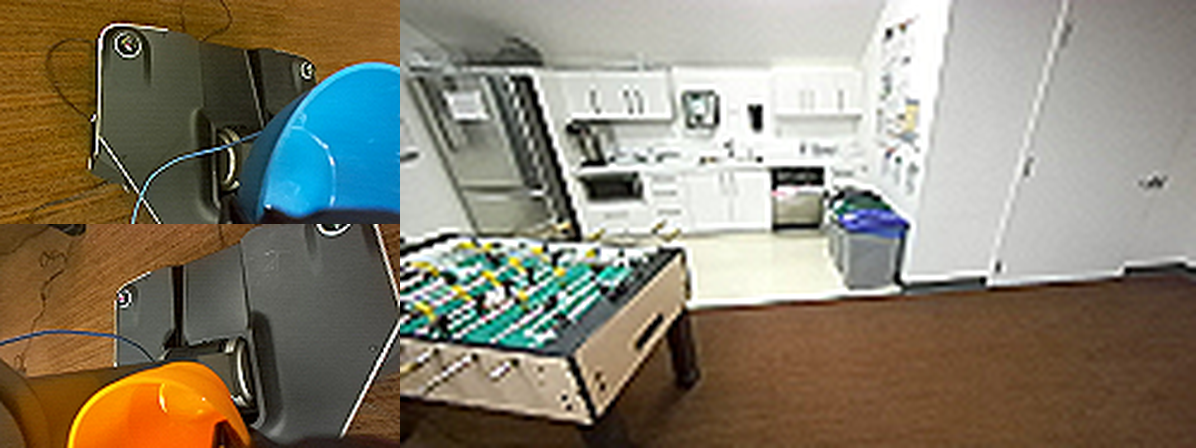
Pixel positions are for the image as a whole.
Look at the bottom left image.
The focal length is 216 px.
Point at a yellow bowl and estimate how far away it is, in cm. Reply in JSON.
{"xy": [160, 408], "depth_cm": 16.1}
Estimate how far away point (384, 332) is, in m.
0.325
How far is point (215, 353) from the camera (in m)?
0.349
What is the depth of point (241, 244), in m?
0.475
